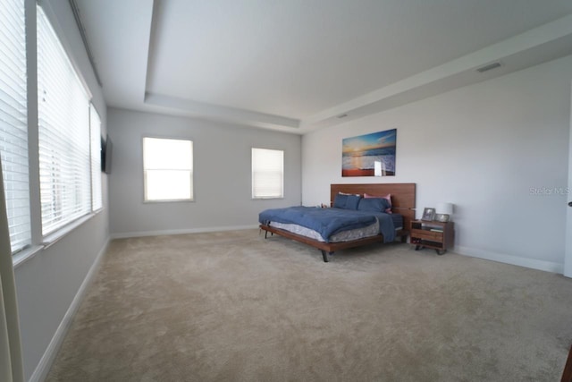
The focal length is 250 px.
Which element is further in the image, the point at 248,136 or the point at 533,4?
the point at 248,136

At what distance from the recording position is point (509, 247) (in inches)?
138

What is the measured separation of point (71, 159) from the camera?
2357 mm

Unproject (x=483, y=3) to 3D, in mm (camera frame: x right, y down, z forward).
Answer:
(1869, -1780, 2375)

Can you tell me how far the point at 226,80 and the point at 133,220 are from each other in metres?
3.46

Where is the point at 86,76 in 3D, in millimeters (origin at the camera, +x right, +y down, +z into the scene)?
(-2272, -1301, 2848)

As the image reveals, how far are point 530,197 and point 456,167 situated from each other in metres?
1.01

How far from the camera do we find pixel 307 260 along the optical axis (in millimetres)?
3662

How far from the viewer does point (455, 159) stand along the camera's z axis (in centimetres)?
410

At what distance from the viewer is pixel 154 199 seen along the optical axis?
215 inches

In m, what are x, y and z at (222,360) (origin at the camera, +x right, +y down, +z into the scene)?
(-0.40, 1.07, 1.57)

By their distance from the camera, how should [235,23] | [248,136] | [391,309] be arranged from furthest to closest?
[248,136]
[235,23]
[391,309]

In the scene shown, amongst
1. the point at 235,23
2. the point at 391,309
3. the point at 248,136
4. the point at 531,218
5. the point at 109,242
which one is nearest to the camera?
the point at 391,309

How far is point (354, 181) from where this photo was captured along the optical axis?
5.85 m

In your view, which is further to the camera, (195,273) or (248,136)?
(248,136)

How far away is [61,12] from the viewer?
194 cm

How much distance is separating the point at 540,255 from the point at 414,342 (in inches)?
111

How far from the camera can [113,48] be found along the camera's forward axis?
9.40ft

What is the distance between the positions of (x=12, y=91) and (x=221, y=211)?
16.7ft

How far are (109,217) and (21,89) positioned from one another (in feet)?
14.6

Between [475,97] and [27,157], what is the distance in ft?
16.7

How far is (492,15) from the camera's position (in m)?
2.54

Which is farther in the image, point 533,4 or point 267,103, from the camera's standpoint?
point 267,103
